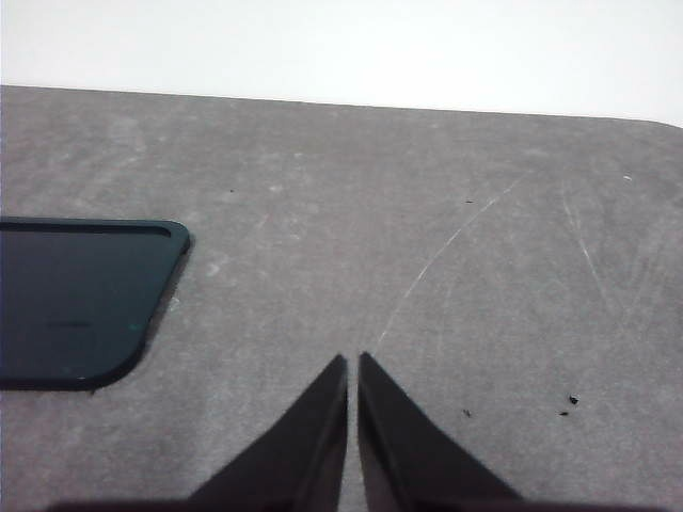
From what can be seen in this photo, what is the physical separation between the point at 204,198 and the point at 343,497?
0.975ft

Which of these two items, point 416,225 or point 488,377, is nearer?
point 488,377

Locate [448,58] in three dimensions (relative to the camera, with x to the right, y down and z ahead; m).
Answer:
(0.133, -0.265, 0.651)

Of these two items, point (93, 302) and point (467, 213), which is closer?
point (93, 302)

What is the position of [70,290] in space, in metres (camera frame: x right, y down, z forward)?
(-0.178, 0.023, 0.309)

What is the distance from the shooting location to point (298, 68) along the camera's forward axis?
653 mm

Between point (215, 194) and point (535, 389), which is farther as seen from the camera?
point (215, 194)

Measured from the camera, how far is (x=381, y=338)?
29.7 cm

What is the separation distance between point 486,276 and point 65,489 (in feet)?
0.93

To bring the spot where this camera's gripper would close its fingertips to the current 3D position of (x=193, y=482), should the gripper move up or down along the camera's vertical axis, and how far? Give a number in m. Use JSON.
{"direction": "down", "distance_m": 0.071}

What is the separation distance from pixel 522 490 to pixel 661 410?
10.5cm

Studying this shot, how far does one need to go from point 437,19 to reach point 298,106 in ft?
0.70

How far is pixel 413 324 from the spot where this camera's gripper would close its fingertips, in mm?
191

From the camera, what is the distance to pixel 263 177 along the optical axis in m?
0.47

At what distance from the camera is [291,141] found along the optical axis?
1.839 ft

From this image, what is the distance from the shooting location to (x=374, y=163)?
20.57 inches

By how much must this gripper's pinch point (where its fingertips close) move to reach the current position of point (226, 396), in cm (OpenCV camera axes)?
(-6.6, 4.5, 13.0)

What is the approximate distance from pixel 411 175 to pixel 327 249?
169 millimetres

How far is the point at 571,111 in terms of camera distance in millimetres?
697

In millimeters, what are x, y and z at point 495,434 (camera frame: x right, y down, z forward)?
(74, 91, 244)

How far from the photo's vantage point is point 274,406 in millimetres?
249

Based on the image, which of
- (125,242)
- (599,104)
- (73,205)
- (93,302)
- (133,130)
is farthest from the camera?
(599,104)

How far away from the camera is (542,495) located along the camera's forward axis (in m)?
0.22

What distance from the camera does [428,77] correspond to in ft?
2.18

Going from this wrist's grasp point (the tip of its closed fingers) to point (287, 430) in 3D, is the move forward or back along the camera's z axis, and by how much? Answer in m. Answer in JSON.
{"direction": "back", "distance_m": 0.039}

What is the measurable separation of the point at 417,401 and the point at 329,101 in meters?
0.52

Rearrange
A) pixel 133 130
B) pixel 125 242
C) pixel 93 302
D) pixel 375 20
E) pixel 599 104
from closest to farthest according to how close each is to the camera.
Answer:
pixel 93 302 < pixel 125 242 < pixel 133 130 < pixel 375 20 < pixel 599 104
